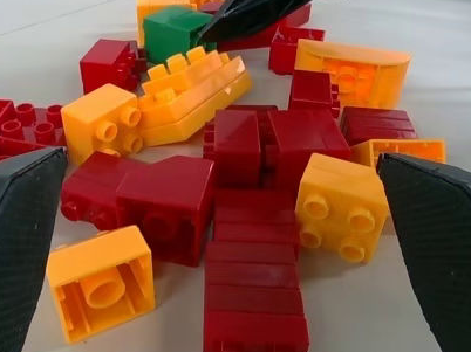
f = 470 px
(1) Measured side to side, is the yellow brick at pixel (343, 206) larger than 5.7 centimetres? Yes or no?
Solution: No.
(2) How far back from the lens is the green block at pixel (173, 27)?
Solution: Somewhere near 27.5 centimetres.
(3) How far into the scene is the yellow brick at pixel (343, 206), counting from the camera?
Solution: Close to 15.9 centimetres.
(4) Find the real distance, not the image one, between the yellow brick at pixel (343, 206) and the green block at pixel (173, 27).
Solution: 15.9 centimetres or so.
